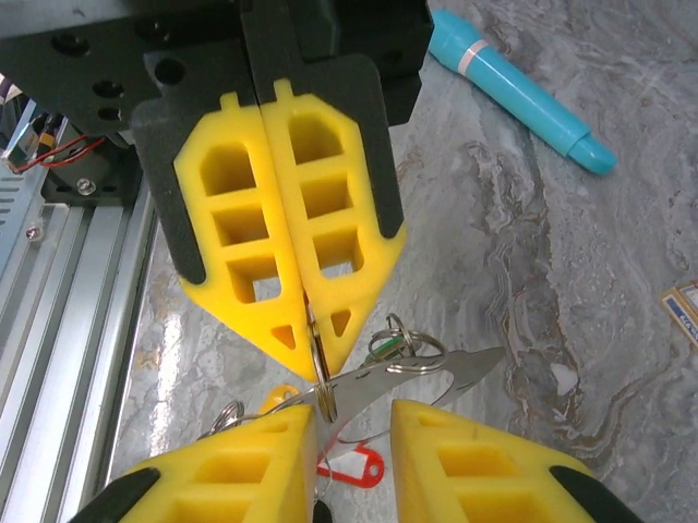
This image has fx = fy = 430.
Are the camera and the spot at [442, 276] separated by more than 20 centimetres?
Yes
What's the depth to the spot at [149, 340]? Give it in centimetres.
28.5 centimetres
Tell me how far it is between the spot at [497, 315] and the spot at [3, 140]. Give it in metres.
0.437 metres
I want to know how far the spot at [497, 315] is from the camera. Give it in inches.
12.3 inches
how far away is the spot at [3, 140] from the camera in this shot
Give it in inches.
14.4 inches
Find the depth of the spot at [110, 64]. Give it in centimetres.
9.2 centimetres
